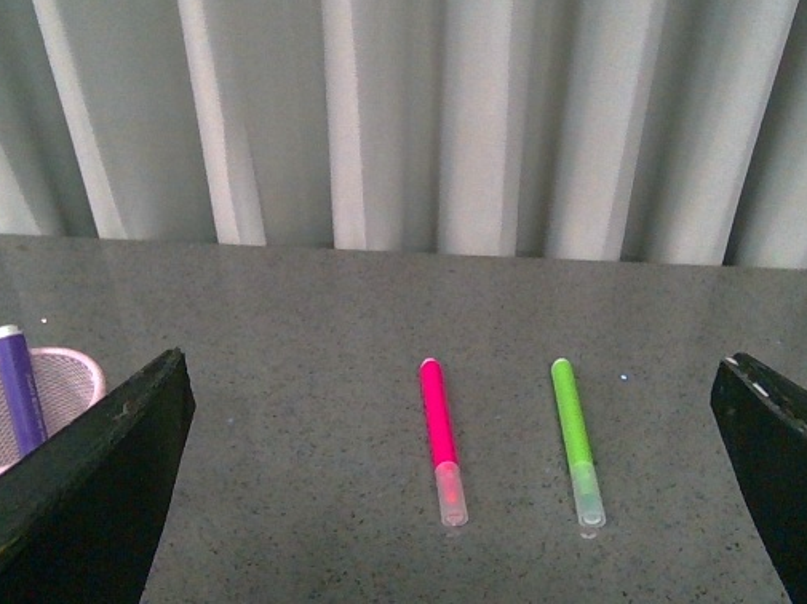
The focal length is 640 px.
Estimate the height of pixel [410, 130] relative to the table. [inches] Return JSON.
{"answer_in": 5}
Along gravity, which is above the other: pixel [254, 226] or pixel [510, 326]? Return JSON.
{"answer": "pixel [254, 226]"}
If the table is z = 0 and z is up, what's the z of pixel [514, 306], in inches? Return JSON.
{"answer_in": 0}
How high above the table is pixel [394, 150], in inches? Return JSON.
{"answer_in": 4}
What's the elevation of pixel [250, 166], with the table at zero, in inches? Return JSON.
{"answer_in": 4}
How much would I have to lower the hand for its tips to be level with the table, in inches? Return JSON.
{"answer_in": 11}
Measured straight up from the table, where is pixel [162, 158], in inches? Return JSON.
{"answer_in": 3}
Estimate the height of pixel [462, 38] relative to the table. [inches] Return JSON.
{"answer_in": 8}
